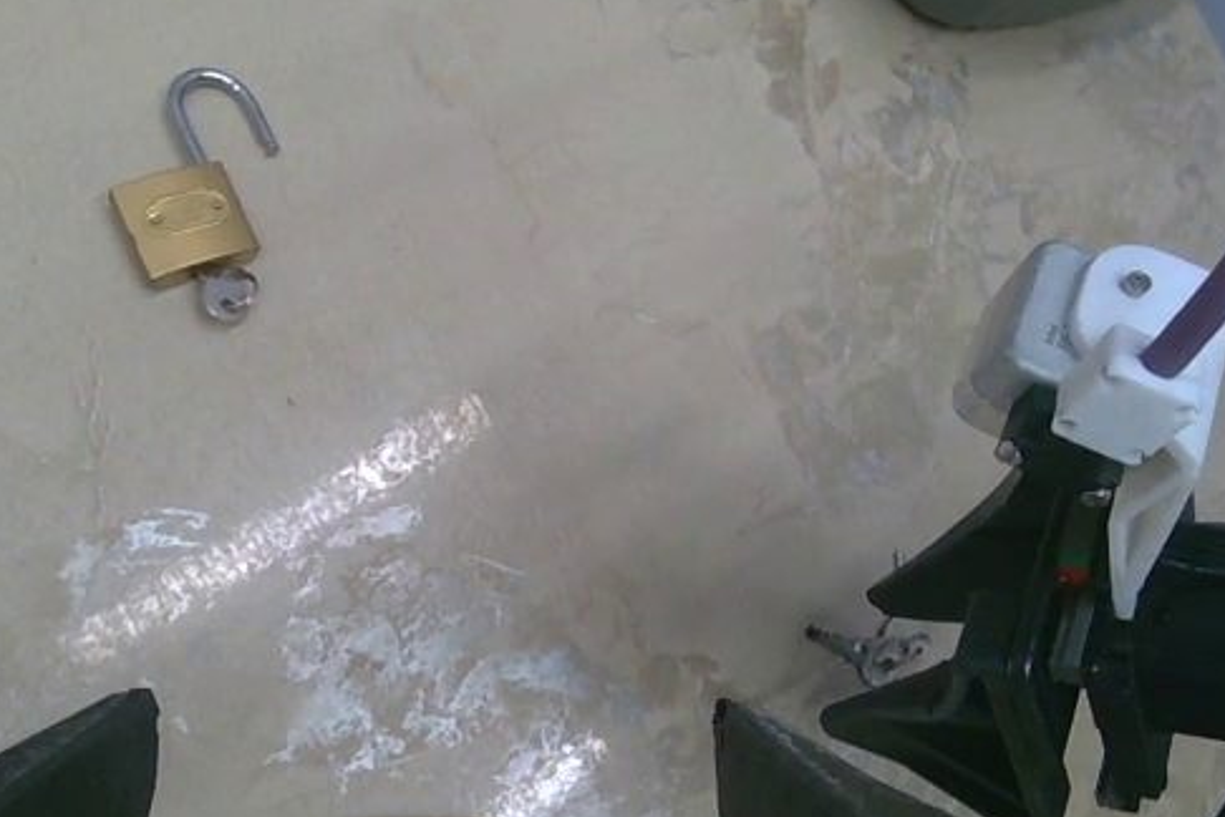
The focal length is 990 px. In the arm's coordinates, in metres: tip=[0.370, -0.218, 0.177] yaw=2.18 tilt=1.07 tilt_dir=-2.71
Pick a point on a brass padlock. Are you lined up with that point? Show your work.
Brass padlock: pixel (185, 220)
Where the gripper would land, going straight down: (282, 738)
Gap right in the picture ≈ -0.038 m
Gap up in the picture ≈ 0.157 m
Picture right, in the arm's axes = (cos(yaw), sin(yaw)) = (cos(2.18), sin(2.18)) = (-0.572, 0.820)
Picture up, in the arm's axes = (-sin(yaw), cos(yaw)) = (-0.820, -0.572)
Move = gap right × picture right + gap up × picture up = -0.038 × (-0.572, 0.820) + 0.157 × (-0.820, -0.572) = (-0.107, -0.121) m
New position = tip + move = (0.370, -0.218) + (-0.107, -0.121) = (0.263, -0.339) m
Length of the move = √((-0.107)² + (-0.121)²) = 0.162 m
Lined up (within 0.02 m)? 0.162 ≥ 0.02, so no
